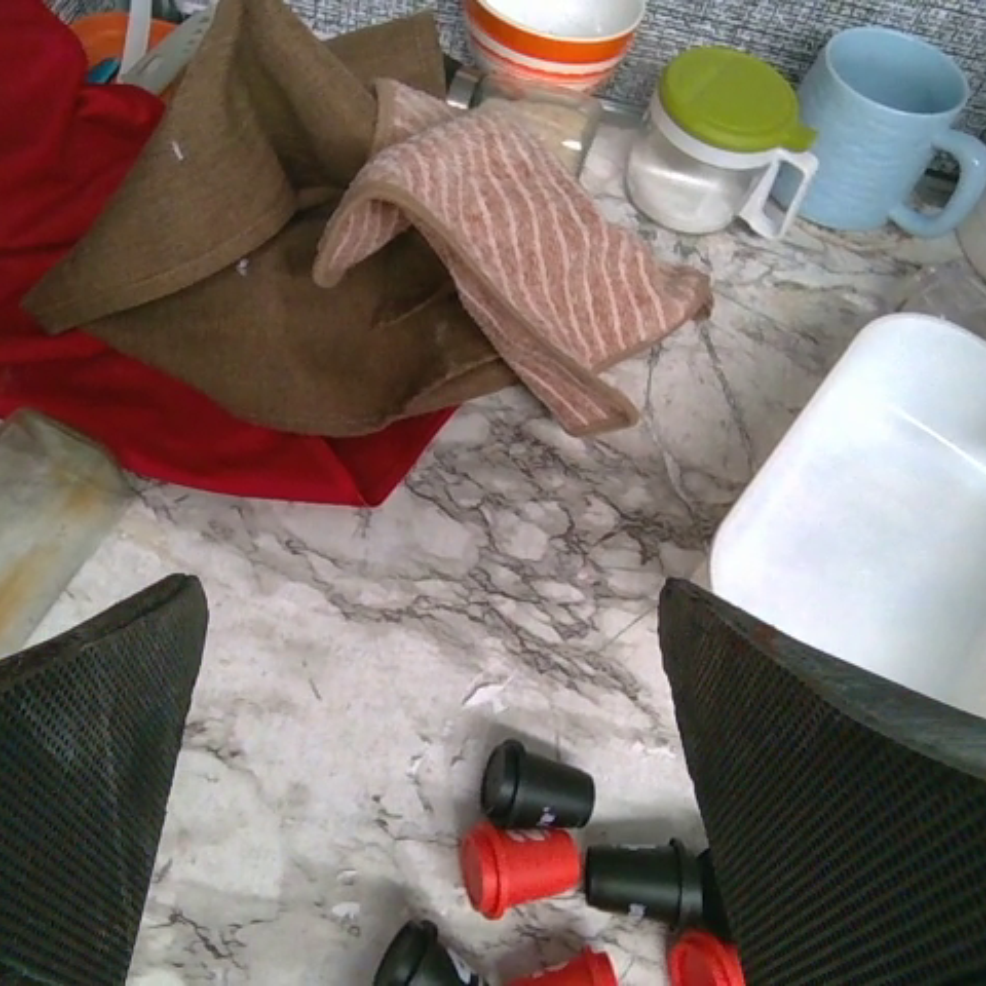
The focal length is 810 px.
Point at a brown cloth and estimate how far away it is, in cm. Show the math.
Position in the image: (187, 276)
Endpoints: (202, 43), (289, 430)
Size in the image = √((289 − 202)² + (430 − 43)²) = 397 px
True size ≈ 17.0 cm
Distance from the camera = focal length × true size / size in the image = 810 × 17.0 / 397 = 34.7 cm
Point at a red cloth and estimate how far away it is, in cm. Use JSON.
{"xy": [23, 144], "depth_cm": 43.3}
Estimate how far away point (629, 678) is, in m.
0.387
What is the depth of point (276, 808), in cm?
34.3
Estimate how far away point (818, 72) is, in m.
0.491
